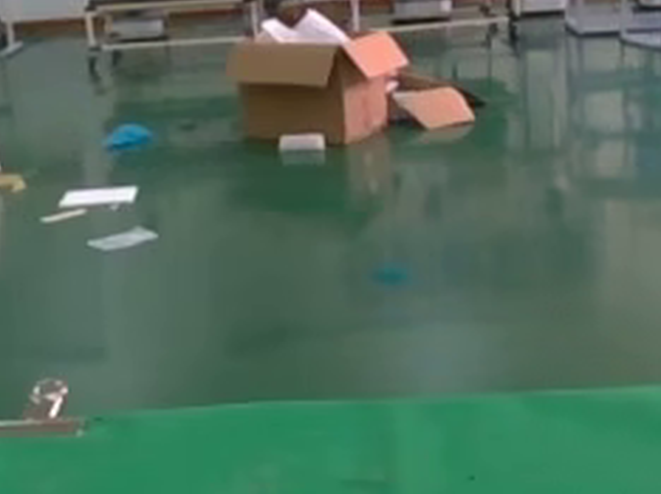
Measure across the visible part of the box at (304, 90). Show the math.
Actual span: about 57.0 cm
Endpoints: (239, 92), (386, 88)
Span in the image = sqrt((386 - 239)^2 + (92 - 88)^2) = 147 px
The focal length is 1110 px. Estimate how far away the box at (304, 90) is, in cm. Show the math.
Distance = focal length * actual span / span in the image = 1110 * 57.0 / 147 = 430.4 cm
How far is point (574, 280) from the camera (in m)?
3.212
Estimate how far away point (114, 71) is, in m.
6.164
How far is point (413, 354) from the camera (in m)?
2.779
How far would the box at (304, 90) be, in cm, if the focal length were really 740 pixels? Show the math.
Distance = focal length * actual span / span in the image = 740 * 57.0 / 147 = 286.9 cm
